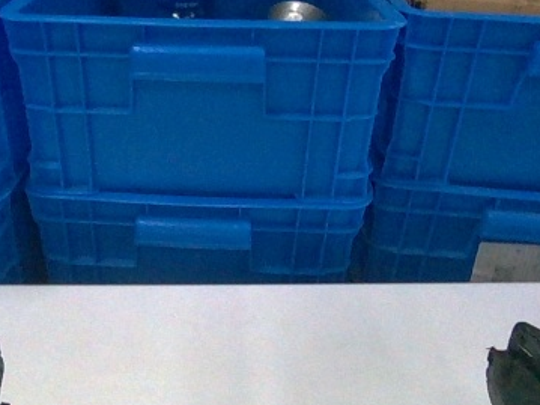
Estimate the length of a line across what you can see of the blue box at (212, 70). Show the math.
Physical size ≈ 28.6 cm
Opposite edges: (21, 70), (385, 70)
Apparent size = 385 - 21 = 364 px
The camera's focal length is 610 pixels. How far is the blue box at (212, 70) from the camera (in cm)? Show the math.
Distance from the camera = focal length * physical size / apparent size = 610 * 28.6 / 364 = 47.9 cm
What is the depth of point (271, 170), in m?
0.520
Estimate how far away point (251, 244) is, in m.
0.554
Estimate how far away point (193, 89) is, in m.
0.481
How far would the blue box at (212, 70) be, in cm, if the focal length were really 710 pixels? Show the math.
Distance from the camera = focal length * physical size / apparent size = 710 * 28.6 / 364 = 55.8 cm
